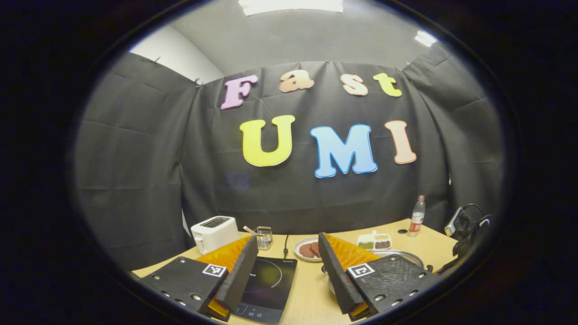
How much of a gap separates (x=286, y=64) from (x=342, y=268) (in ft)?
4.832

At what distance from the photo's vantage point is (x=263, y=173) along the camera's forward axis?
2.769 ft

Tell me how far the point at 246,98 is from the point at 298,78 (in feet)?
1.457

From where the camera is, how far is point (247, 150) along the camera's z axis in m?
0.862

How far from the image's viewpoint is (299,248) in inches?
23.26

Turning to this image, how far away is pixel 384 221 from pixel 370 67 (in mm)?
1514

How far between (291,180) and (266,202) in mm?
212

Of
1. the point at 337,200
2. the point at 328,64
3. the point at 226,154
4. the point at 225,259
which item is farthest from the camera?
the point at 328,64

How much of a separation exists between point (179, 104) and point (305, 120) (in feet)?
3.553

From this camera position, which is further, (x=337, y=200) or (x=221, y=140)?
(x=221, y=140)

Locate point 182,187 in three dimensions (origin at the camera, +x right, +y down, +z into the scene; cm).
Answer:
(-80.4, 19.2, 86.0)

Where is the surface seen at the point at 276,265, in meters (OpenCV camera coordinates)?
(-0.045, 0.399, 0.388)

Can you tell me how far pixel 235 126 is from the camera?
901 millimetres

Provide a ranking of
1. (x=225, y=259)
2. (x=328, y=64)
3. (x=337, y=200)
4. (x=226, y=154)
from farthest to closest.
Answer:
(x=328, y=64), (x=226, y=154), (x=337, y=200), (x=225, y=259)

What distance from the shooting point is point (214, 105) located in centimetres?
96.3

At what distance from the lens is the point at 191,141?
0.907 m

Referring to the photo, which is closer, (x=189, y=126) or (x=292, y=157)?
(x=292, y=157)

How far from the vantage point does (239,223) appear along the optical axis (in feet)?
2.767

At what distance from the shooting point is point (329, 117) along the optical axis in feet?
2.768

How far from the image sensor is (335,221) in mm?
780

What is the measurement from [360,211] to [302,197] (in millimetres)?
374

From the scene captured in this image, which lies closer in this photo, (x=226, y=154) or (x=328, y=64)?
(x=226, y=154)

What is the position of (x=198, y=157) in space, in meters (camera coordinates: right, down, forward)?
(-0.647, -0.060, 0.888)
